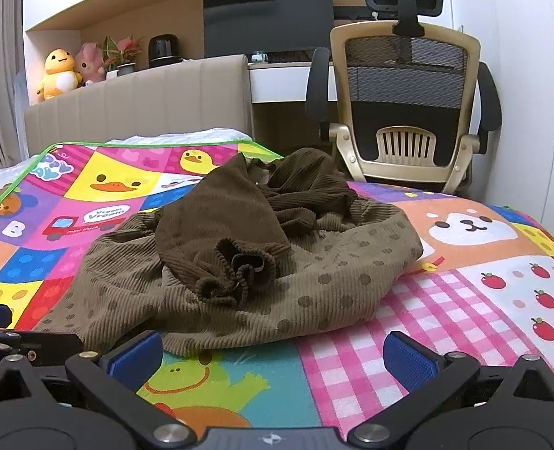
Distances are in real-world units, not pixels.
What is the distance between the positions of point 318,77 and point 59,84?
1730 millimetres

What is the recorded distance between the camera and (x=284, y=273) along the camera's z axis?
0.980 feet

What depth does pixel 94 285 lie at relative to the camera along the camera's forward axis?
0.276 m

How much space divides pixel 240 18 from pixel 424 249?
5.636 feet

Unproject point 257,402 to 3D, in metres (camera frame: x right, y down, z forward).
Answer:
(-0.013, 0.118, 0.205)

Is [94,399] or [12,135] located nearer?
[94,399]

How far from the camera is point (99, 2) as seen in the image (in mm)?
1467

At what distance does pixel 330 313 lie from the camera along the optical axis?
24.8 cm

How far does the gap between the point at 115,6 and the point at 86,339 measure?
2186mm

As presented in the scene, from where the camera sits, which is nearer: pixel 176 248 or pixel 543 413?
pixel 543 413

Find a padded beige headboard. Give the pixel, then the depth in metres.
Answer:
(135,99), 1.450 metres

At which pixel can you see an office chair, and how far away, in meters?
(404, 109), 0.985 meters

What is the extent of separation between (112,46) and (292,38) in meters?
1.013

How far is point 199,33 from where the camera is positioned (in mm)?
1766

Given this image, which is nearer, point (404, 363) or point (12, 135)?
point (404, 363)

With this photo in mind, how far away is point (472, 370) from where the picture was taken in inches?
2.90

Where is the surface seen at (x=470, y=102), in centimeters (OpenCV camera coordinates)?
(60.7, -40.2, 90.5)

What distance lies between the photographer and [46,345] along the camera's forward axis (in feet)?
0.446

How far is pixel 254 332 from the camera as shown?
0.781 ft
